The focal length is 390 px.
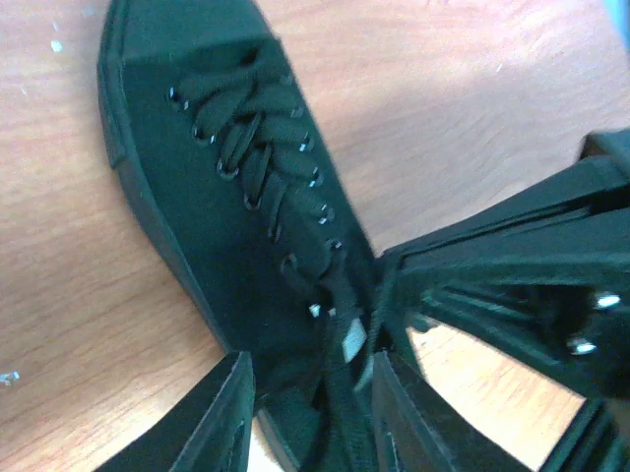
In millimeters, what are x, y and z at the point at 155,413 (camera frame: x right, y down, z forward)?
(-63, 71, 153)

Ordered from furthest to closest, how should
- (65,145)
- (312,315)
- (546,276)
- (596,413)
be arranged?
(596,413) > (65,145) > (312,315) > (546,276)

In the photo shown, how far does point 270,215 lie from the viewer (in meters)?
0.140

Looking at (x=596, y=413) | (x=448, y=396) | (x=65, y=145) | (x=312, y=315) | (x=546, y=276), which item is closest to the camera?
(x=546, y=276)

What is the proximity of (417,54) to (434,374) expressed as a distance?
0.724ft

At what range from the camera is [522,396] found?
0.252 meters

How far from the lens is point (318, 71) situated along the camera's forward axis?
0.232 metres

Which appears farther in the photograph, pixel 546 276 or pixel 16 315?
pixel 16 315

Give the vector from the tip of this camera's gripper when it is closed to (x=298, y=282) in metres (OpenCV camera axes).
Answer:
(-0.005, -0.019, 0.034)

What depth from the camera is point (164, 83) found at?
0.146 m

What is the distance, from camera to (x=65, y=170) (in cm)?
15.8

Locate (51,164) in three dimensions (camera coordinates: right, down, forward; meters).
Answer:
(-0.106, -0.030, 0.156)

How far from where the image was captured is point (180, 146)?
14.7 cm

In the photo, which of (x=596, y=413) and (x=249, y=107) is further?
(x=596, y=413)

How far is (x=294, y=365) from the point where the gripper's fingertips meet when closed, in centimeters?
4.2

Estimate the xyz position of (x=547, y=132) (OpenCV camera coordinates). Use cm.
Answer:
(21.0, -9.4, 33.8)

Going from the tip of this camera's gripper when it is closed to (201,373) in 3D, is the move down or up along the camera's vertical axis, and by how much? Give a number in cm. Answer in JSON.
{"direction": "down", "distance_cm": 2.4}

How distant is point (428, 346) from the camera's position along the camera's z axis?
0.225 metres

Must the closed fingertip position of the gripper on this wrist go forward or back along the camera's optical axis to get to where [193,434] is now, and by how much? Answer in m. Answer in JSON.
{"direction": "back", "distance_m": 0.038}

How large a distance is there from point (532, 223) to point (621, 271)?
0.029m

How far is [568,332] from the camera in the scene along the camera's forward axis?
122mm

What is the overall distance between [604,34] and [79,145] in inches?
21.87

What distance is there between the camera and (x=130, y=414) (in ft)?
0.491

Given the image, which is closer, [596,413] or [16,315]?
[16,315]

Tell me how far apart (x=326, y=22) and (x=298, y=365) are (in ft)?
0.702

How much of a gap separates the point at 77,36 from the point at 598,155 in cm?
21.8

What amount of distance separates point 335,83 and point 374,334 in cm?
16.8
